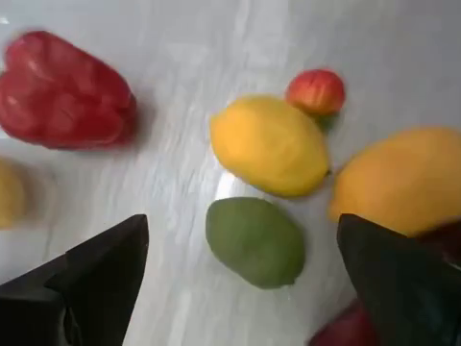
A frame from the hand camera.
From the camera's view, which side of the red pepper at (62, 100) faces away from the yellow lemon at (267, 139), left or right, so a sideways reach there won't hit the yellow lemon? Return JSON.
Answer: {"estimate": "left"}
For someone behind the camera facing the same way, is the red fruit at (314, 92) on their left-hand side? Return JSON.
Answer: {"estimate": "no"}
If you rotated the image a full 360 degrees, which side of the red pepper at (62, 100) would the yellow lemon be on, left or right? Return JSON.
Answer: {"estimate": "right"}
